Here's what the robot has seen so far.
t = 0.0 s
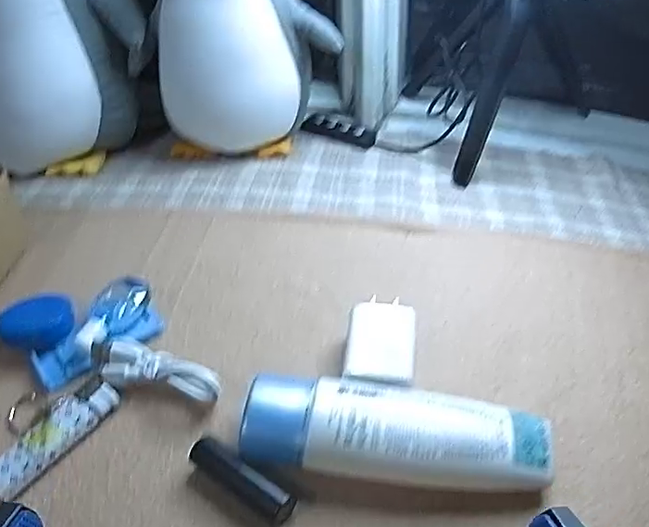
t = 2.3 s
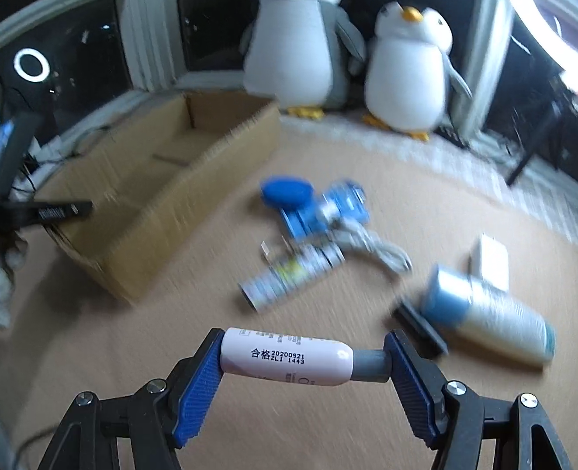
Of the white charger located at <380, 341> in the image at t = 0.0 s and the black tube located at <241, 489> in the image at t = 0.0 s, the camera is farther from the white charger.
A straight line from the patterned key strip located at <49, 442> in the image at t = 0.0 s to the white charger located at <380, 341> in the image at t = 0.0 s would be one hundred seventy-one millimetres long.
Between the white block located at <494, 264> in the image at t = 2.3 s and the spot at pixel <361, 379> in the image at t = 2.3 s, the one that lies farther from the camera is the white block located at <494, 264> in the image at t = 2.3 s.
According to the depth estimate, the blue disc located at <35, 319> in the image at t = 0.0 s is two hundred ninety-eight millimetres from the camera.
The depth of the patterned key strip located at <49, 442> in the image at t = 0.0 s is two hundred forty-three millimetres.
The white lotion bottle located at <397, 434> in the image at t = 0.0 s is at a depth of two hundred thirty-two millimetres.
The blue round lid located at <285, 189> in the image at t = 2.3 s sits two hundred forty-six millimetres from the camera.
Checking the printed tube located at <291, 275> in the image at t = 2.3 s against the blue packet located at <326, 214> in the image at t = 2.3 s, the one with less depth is the printed tube.
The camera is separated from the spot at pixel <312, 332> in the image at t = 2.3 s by one hundred seventy-five millimetres.
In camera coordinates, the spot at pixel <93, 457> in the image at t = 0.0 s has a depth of two hundred forty-eight millimetres.
